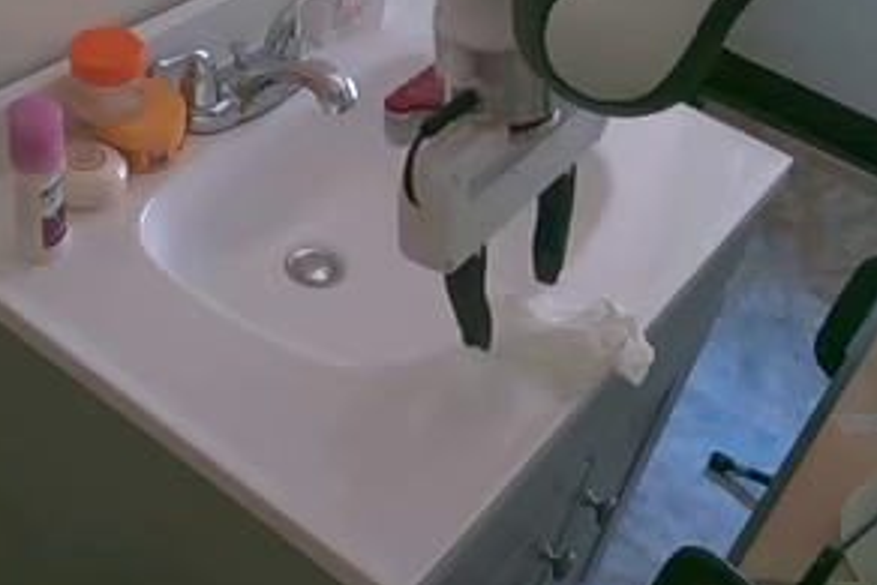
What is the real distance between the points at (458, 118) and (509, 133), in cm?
4.2
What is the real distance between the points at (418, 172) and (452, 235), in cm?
4.7
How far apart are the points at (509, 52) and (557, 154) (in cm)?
12.0
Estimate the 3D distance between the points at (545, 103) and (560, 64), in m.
0.129
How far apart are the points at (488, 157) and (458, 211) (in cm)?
3.9
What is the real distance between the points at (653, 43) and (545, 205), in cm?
28.3
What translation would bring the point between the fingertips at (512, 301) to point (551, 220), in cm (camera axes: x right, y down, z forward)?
2.6, -5.7, -1.0
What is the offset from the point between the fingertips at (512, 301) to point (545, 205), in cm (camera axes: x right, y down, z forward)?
2.1, -6.8, -1.4
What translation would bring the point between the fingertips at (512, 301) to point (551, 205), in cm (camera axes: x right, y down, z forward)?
2.5, -6.7, -1.7
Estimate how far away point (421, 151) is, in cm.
67.5
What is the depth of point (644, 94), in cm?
56.1
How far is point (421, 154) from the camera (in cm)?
67.5
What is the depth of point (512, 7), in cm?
65.6
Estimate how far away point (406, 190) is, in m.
0.684
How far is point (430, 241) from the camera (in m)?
0.698
